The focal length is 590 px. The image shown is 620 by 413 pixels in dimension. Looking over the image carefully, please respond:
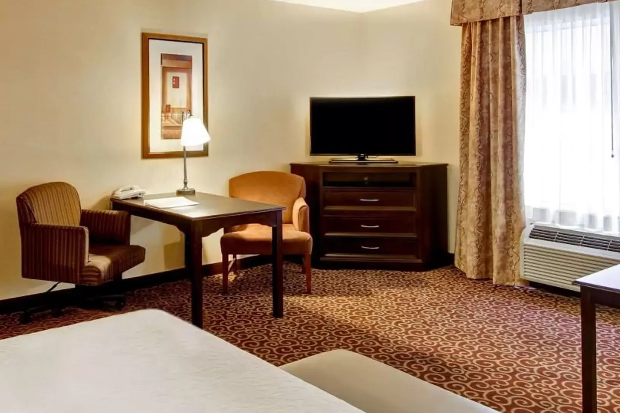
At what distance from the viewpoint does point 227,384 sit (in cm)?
169

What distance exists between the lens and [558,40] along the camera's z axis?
191 inches

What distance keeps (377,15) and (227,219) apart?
3.32 m

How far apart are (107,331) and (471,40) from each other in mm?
4281

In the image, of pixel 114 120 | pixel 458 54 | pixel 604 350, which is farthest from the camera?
pixel 458 54

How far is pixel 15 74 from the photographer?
13.2 ft

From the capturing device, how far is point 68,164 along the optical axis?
14.4 ft

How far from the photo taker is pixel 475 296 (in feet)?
16.2

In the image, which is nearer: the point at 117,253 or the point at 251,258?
the point at 117,253

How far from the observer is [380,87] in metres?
6.15

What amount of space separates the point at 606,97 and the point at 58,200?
4187 mm

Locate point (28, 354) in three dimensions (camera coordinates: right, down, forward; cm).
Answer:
(-90, 47, 186)

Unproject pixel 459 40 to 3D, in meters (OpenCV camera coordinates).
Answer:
(1.37, -1.55, 5.44)

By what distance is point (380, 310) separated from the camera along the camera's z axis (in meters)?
4.46

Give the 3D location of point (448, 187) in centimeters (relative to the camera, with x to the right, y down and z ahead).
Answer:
(132, -21, 586)

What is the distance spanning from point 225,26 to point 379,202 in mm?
2161

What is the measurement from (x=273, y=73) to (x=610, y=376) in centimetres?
366

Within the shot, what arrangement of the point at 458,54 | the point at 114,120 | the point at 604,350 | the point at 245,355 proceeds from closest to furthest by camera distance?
the point at 245,355
the point at 604,350
the point at 114,120
the point at 458,54

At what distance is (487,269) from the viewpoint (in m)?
5.46

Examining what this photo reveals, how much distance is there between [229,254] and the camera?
495cm

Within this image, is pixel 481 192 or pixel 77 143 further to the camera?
pixel 481 192

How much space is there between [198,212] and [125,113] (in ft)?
4.39
